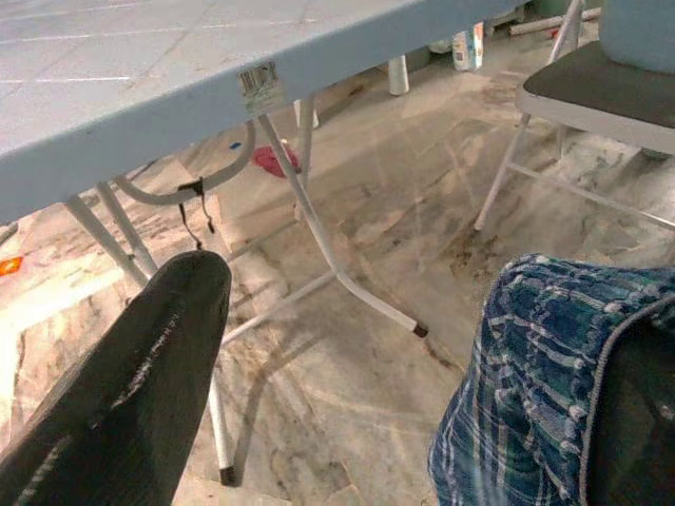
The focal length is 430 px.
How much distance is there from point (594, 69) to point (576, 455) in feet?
3.409

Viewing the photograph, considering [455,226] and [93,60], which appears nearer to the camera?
[93,60]

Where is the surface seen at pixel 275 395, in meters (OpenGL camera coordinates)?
(-0.144, -0.305, -0.928)

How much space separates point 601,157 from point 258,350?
3.823 ft

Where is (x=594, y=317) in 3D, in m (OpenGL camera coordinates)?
(0.042, -0.011, -0.072)

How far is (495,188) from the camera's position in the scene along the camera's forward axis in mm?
1117

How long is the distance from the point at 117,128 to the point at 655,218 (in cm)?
119.5

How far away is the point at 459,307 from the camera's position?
1.009 metres

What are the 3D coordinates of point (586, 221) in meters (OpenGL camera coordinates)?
(0.650, 0.087, -1.141)

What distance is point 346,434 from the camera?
852 millimetres

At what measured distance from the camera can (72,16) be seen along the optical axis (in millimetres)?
532

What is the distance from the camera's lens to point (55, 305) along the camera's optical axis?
120.6 centimetres

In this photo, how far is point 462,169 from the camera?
1369mm

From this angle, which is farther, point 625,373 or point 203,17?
point 203,17

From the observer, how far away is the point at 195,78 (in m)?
0.302

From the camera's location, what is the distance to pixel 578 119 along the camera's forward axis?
2.676ft

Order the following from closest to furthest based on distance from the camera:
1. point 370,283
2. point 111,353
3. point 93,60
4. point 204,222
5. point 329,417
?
point 111,353 → point 93,60 → point 329,417 → point 370,283 → point 204,222

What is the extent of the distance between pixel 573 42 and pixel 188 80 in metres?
1.028

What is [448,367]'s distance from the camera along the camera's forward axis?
2.992 feet

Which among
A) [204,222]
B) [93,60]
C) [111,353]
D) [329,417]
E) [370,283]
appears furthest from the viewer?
[204,222]

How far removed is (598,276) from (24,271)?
162.0 cm

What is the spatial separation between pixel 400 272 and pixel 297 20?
80.1 centimetres

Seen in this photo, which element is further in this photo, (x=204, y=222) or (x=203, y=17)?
(x=204, y=222)
